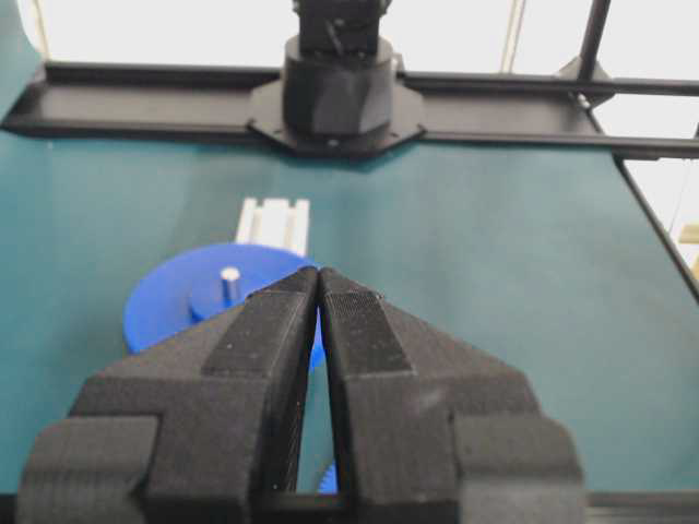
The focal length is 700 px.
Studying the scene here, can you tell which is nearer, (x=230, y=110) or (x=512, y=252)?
(x=512, y=252)

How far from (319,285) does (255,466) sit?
6.6 cm

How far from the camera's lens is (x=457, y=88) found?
1072 millimetres

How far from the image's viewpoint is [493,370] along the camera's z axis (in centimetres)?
9.7

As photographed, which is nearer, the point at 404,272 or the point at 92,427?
the point at 92,427

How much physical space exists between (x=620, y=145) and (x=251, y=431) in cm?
90.3

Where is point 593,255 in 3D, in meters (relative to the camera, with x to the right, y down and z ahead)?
(0.251, -0.002, 0.681)

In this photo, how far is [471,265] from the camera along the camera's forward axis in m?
0.664

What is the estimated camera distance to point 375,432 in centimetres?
8.9

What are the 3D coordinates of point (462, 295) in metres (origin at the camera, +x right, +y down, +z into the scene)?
(0.112, 0.034, 0.624)

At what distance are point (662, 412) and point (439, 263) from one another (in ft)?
0.791

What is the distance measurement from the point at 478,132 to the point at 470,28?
802 millimetres

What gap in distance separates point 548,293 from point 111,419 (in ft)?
1.911

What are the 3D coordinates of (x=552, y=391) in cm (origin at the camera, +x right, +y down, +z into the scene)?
(16.0, 10.0, 51.8)

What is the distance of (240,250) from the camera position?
1.873 ft

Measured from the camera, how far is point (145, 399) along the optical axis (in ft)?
0.297

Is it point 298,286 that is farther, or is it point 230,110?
point 230,110

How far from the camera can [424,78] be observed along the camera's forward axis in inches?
42.07

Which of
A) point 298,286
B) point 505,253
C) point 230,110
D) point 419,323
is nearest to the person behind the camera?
point 419,323

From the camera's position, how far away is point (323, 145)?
0.853 meters

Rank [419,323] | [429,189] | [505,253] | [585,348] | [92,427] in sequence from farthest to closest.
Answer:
[429,189] → [505,253] → [585,348] → [419,323] → [92,427]

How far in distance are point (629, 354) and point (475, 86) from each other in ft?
2.021

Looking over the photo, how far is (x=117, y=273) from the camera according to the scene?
0.651m
